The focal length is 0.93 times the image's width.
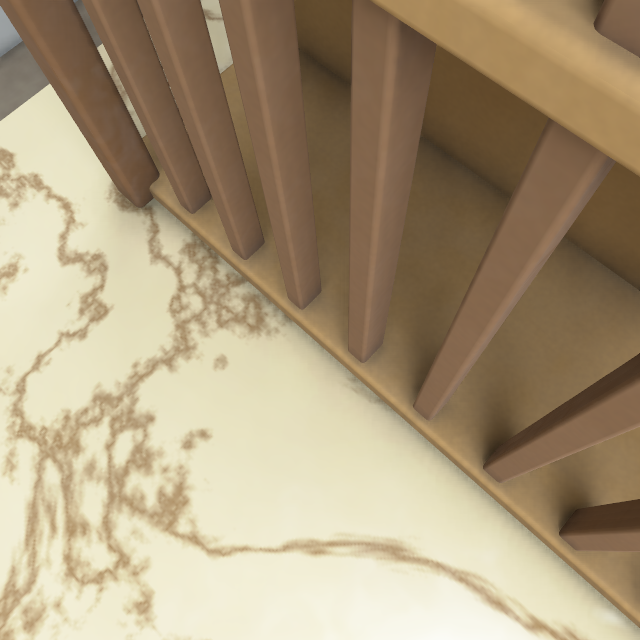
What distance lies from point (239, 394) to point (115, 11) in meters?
0.28

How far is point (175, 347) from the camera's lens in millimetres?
509

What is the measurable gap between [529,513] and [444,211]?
25.2cm

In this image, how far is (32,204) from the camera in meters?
0.56

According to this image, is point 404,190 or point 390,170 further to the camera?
point 404,190

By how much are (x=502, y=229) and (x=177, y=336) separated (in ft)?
1.20

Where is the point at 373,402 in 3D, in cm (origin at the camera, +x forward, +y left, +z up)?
(48.5, -4.3, -6.7)

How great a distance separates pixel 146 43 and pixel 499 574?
43.0 cm

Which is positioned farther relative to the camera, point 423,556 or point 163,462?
point 163,462

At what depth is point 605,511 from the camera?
0.37 metres

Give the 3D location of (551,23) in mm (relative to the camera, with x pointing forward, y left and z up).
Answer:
(125, -48, 62)

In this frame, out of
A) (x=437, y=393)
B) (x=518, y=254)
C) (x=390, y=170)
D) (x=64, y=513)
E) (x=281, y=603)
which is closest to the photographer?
(x=518, y=254)

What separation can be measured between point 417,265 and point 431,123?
5.07 inches

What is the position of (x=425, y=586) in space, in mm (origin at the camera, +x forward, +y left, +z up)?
(436, -76, -193)

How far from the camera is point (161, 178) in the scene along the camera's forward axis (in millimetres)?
543

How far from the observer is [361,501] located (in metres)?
0.46

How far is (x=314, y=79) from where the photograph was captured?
57.6cm

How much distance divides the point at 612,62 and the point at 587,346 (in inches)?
15.30

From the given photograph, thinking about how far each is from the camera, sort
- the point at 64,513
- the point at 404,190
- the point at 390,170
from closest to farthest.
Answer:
the point at 390,170 → the point at 404,190 → the point at 64,513

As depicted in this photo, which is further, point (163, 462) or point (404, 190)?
point (163, 462)

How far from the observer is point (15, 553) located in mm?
456

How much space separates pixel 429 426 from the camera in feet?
1.49

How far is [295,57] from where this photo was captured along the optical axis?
25.7 centimetres
